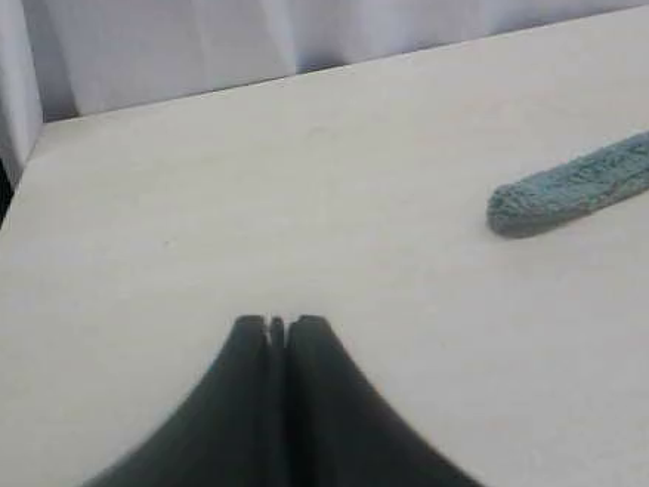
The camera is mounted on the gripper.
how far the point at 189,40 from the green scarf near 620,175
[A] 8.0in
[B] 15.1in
[B] 15.1in
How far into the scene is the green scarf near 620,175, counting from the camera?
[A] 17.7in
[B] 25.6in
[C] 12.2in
[A] 17.7in
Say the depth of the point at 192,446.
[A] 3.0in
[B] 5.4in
[A] 3.0in
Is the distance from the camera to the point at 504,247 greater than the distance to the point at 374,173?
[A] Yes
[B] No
[B] No
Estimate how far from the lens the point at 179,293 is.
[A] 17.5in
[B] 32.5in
[A] 17.5in
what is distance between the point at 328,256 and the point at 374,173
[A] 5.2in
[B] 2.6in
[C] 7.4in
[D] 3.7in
[D] 3.7in
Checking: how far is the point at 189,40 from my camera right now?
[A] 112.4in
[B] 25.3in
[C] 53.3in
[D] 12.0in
[B] 25.3in
